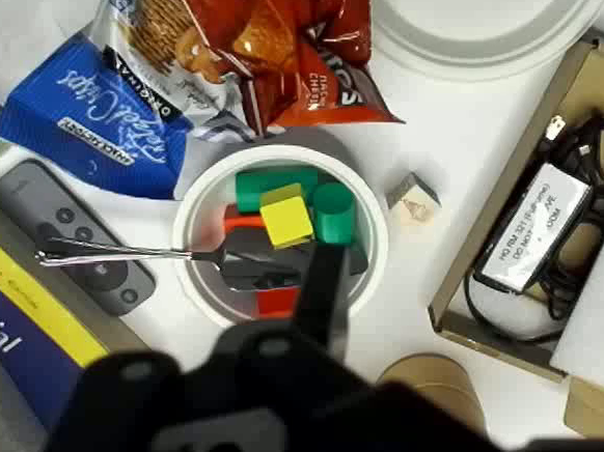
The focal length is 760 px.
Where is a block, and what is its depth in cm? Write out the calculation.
Position in the image: (282, 208)
Opposite edges: (278, 188), (292, 245)
Size in the image = √((292 - 278)² + (245 - 188)²) = 59 px
Actual size ≈ 4.2 cm
Distance = focal length × actual size / size in the image = 760 × 4.2 / 59 = 54.1 cm
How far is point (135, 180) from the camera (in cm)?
51.2
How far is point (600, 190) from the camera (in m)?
0.612
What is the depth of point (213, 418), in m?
0.111
